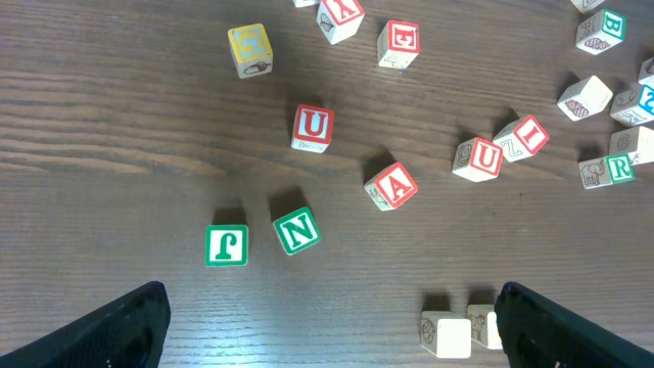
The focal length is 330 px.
**Question:** Range to the spot at (46, 229), in cm? Round it. Tell me briefly.
**Answer:** It's 25 centimetres away.

**Question:** Find the depth of the spot at (66, 339). Measure in cm. Round it. Tell me briefly.
**Answer:** About 6 centimetres from the camera.

**Question:** what depth is the spot at (574, 251) at
Measure in cm. Round it. Tell me briefly.
**Answer:** 34 centimetres, roughly.

**Question:** Which one is more distant from the lens: the spot at (105, 207) or the spot at (549, 277)? Tell me briefly.
**Answer:** The spot at (549, 277), by depth.

**Question:** So how far away from us is the spot at (324, 60) in this picture, in cm? Round it. Tell me briefly.
**Answer:** The depth is 32 centimetres.

**Question:** Depth estimate for the spot at (638, 334), please. Measure in cm. Round it. Tell me briefly.
**Answer:** It's 34 centimetres away.

**Question:** If you measured straight from the spot at (324, 60) to the spot at (66, 339) with a ruler, what would you get, in cm? Round it. Tell me briefly.
**Answer:** Roughly 30 centimetres.

